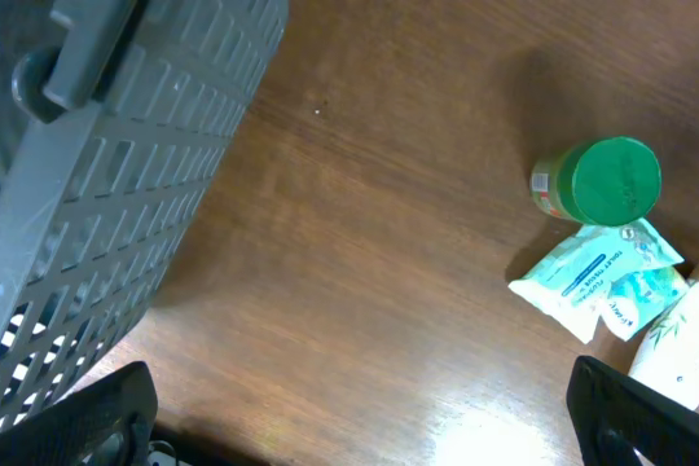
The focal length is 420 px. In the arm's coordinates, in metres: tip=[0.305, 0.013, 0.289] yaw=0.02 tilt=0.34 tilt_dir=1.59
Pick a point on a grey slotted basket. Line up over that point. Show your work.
Grey slotted basket: pixel (102, 189)
Going straight down, the gripper lands at: (363, 234)
Error right in the picture ≈ -0.114 m
Error up in the picture ≈ 0.041 m
Picture right, in the arm's axes = (cos(yaw), sin(yaw)) = (cos(0.02), sin(0.02)) = (1.000, 0.020)
Picture up, in the arm's axes = (-sin(yaw), cos(yaw)) = (-0.020, 1.000)
Move = error right × picture right + error up × picture up = -0.114 × (1.000, 0.020) + 0.041 × (-0.020, 1.000) = (-0.115, 0.039) m
New position = tip + move = (0.305, 0.013) + (-0.115, 0.039) = (0.190, 0.052) m
Distance to move = √((-0.115)² + 0.039²) = 0.121 m
Lined up already (within 0.02 m)? 0.121 ≥ 0.02, so no
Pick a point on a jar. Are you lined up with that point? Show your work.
Jar: pixel (594, 183)
Going straight down, the gripper lands at: (363, 234)
Error right in the picture ≈ 0.168 m
Error up in the picture ≈ 0.050 m
Picture right, in the arm's axes = (cos(yaw), sin(yaw)) = (cos(0.02), sin(0.02)) = (1.000, 0.020)
Picture up, in the arm's axes = (-sin(yaw), cos(yaw)) = (-0.020, 1.000)
Move = error right × picture right + error up × picture up = 0.168 × (1.000, 0.020) + 0.050 × (-0.020, 1.000) = (0.167, 0.053) m
New position = tip + move = (0.305, 0.013) + (0.167, 0.053) = (0.472, 0.066) m
Distance to move = √(0.167² + 0.053²) = 0.175 m
Lined up (within 0.02 m)? 0.175 ≥ 0.02, so no
